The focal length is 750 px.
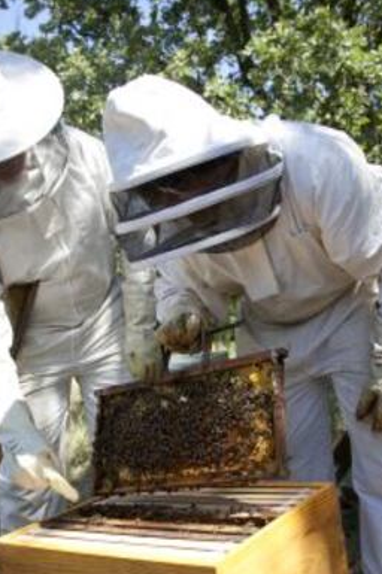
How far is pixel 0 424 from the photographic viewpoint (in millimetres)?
2645

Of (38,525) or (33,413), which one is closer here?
(38,525)

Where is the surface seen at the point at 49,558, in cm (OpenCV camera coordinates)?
(-40, 76, 206)

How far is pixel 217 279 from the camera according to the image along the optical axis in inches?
114

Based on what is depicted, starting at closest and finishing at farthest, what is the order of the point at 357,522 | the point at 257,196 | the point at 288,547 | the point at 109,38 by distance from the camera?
the point at 288,547, the point at 257,196, the point at 357,522, the point at 109,38

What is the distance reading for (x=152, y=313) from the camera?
3.04 metres

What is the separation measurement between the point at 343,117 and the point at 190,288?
5.21 metres

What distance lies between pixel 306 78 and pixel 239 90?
0.70m

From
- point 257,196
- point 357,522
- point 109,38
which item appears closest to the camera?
point 257,196

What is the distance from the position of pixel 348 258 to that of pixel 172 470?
0.92m

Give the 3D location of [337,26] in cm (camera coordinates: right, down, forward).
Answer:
(149, -266, 782)

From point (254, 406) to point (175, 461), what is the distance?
32 cm

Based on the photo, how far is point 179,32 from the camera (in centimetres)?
992

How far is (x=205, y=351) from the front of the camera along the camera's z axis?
2893 mm

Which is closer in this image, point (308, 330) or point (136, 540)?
point (136, 540)

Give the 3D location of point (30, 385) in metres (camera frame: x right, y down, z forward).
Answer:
(-0.69, 0.43, 3.19)

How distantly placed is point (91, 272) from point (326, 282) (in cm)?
98

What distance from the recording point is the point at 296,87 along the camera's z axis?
25.4 feet

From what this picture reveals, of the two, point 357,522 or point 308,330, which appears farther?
point 357,522

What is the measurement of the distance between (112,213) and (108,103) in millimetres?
840

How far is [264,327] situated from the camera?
9.65ft

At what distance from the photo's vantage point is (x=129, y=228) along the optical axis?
233 cm

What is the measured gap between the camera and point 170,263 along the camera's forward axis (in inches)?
119
